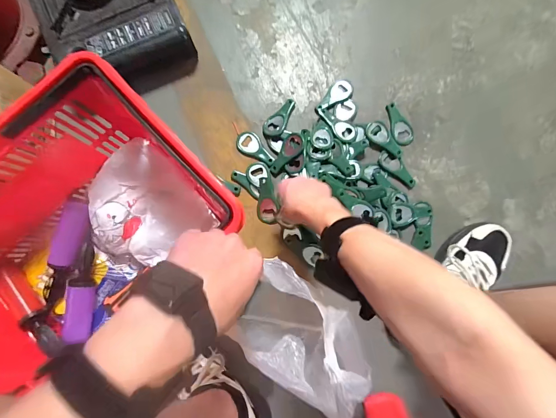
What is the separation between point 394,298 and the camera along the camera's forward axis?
0.923 feet

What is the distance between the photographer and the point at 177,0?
67.7cm

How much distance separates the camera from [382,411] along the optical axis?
56.4 cm

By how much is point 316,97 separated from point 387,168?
0.705 ft

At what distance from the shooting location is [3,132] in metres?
0.411

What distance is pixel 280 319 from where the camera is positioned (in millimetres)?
631

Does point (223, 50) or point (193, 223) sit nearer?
point (193, 223)

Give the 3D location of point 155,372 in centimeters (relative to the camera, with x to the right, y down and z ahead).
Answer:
(-7.3, 9.8, 18.7)

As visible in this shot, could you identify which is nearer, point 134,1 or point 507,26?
point 134,1

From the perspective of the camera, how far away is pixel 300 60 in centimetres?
68.3

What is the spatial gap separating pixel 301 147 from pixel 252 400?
19.08 inches

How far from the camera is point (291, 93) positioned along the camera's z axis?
677 millimetres

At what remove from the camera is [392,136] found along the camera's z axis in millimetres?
660

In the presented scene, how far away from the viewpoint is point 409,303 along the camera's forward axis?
26.9 cm

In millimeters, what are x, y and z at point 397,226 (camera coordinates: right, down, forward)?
(246, 36, 647)

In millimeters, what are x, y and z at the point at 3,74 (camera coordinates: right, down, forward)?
(-471, -230, 538)

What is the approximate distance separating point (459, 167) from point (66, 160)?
2.868ft

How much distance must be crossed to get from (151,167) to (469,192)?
0.655 meters

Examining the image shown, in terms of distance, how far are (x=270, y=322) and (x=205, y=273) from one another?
17.12 inches

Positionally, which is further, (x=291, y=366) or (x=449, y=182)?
(x=449, y=182)

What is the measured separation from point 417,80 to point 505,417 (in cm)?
65.5

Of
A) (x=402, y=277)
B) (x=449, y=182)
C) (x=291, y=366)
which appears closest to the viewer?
(x=402, y=277)

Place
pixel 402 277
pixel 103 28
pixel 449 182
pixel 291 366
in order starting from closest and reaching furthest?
pixel 402 277
pixel 291 366
pixel 103 28
pixel 449 182
